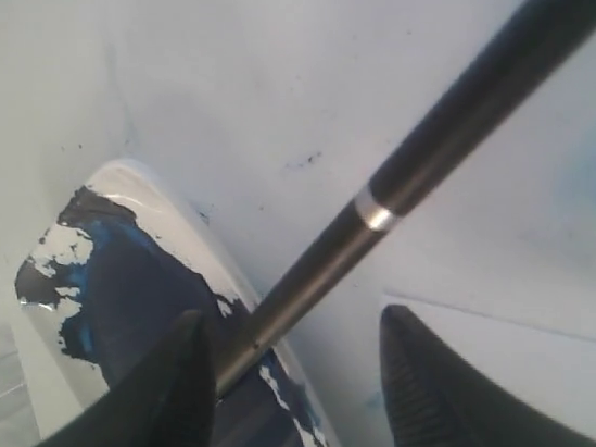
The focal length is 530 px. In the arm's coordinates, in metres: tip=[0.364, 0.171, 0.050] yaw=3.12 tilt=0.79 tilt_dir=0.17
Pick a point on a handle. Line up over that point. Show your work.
Handle: at (427, 166)
Spot straight below the gripper: (409, 273)
Gap right in the picture ≈ 0.019 m
Gap up in the picture ≈ 0.049 m
Picture right, in the arm's axes = (cos(yaw), sin(yaw)) = (cos(3.12), sin(3.12)) = (-1.000, 0.022)
Picture up, in the arm's axes = (-sin(yaw), cos(yaw)) = (-0.022, -1.000)
Move = gap right × picture right + gap up × picture up = 0.019 × (-1.000, 0.022) + 0.049 × (-0.022, -1.000) = (-0.020, -0.049) m
Goal = tip + move = (0.364, 0.171) + (-0.020, -0.049) = (0.344, 0.122) m
Length of the move = √((-0.020)² + (-0.049)²) = 0.053 m
Lined up before moving (within 0.02 m)? 0.053 ≥ 0.02, so no
